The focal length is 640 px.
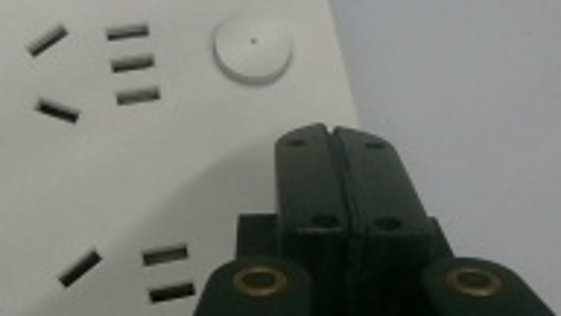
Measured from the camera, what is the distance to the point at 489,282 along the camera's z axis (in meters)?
0.076

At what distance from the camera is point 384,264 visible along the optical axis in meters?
0.080

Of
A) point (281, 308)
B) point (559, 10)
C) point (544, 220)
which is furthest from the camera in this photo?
point (559, 10)

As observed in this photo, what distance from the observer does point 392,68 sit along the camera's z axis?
0.162 meters

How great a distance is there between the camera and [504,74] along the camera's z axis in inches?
6.48

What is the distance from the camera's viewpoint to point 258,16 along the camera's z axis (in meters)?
0.122

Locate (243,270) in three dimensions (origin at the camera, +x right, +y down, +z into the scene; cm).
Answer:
(-0.4, 1.4, 7.7)

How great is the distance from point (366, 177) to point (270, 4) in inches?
1.87

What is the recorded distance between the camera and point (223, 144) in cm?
11.5

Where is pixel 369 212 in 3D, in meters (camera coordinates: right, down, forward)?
(0.012, 0.007, 0.084)

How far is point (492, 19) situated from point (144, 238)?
0.112 metres

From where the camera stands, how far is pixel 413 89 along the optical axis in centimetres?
16.1

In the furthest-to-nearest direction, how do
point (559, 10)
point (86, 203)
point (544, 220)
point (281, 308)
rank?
point (559, 10) → point (544, 220) → point (86, 203) → point (281, 308)

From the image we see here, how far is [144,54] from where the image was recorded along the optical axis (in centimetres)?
11.9

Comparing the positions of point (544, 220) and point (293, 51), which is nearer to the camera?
point (293, 51)

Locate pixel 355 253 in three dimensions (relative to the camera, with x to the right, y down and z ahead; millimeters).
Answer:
(10, 12, 80)

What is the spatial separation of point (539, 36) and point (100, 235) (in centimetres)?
12.5

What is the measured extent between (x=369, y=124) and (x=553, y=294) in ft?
0.195

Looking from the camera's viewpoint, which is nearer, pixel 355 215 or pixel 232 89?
pixel 355 215

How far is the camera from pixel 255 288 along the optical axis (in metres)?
0.074

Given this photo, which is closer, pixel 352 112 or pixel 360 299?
pixel 360 299

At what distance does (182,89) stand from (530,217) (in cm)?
9.0

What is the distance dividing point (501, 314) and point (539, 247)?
0.290 feet
